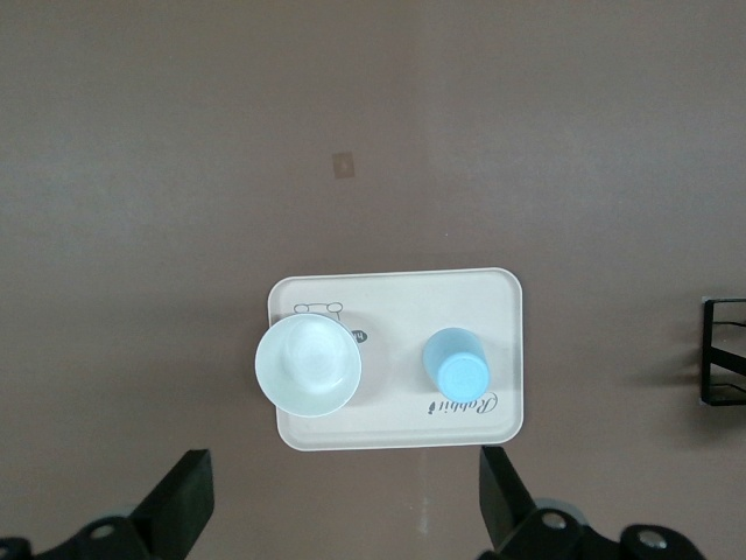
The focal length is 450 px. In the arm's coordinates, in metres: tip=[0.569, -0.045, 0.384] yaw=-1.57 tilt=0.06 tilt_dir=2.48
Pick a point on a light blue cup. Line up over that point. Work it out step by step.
Light blue cup: at (455, 361)
Spot straight below the gripper: (379, 294)
Offset right in the picture ≈ 0.080 m
Offset up in the picture ≈ -0.059 m
Picture right, in the arm's axes = (cos(yaw), sin(yaw)) = (cos(-1.57), sin(-1.57)) = (0.001, -1.000)
Picture up, in the arm's axes = (-sin(yaw), cos(yaw)) = (1.000, 0.001)
Move = offset right × picture right + offset up × picture up = 0.080 × (0.001, -1.000) + (-0.059) × (1.000, 0.001) = (-0.059, -0.080) m
New position = tip + move = (0.569, -0.045) + (-0.059, -0.080) = (0.510, -0.125) m
Distance to move = √((-0.059)² + (-0.080)²) = 0.099 m
Lined up before moving (within 0.02 m)? 0.099 ≥ 0.02, so no
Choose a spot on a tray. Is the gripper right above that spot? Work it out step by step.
Tray: at (392, 312)
Spot straight below the gripper: (379, 294)
Offset right in the picture ≈ 0.015 m
Offset up in the picture ≈ -0.022 m
Picture right, in the arm's axes = (cos(yaw), sin(yaw)) = (cos(-1.57), sin(-1.57)) = (0.001, -1.000)
Picture up, in the arm's axes = (-sin(yaw), cos(yaw)) = (1.000, 0.001)
Move = offset right × picture right + offset up × picture up = 0.015 × (0.001, -1.000) + (-0.022) × (1.000, 0.001) = (-0.022, -0.015) m
New position = tip + move = (0.569, -0.045) + (-0.022, -0.015) = (0.547, -0.060) m
Distance to move = √((-0.022)² + (-0.015)²) = 0.027 m
Lined up (within 0.02 m)? 0.027 ≥ 0.02, so no
